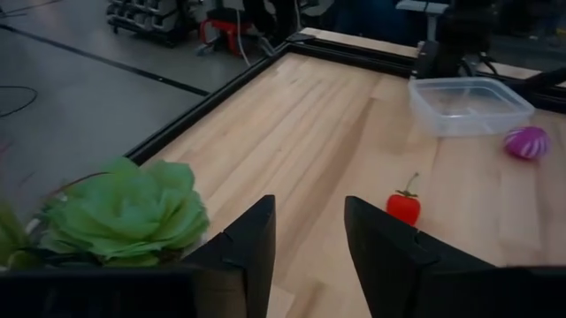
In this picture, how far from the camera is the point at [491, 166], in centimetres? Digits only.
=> 43.3
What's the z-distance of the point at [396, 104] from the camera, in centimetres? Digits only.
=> 55.8
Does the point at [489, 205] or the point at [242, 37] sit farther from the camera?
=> point at [242, 37]
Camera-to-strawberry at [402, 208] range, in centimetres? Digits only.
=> 34.0
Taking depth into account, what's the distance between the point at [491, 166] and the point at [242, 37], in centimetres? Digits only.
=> 275.6
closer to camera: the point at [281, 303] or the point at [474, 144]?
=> point at [281, 303]
